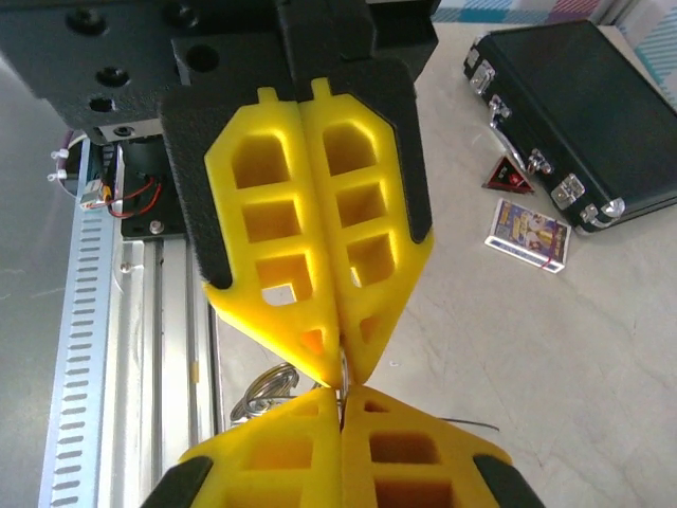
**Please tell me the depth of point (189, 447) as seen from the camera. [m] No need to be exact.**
0.35 m from the camera.

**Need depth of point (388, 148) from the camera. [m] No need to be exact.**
0.09 m.

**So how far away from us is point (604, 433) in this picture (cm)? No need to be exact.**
Approximately 40 cm.

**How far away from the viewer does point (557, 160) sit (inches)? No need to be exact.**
It's about 19 in away.

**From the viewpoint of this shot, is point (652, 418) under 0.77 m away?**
yes

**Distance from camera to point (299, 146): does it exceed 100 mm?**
no

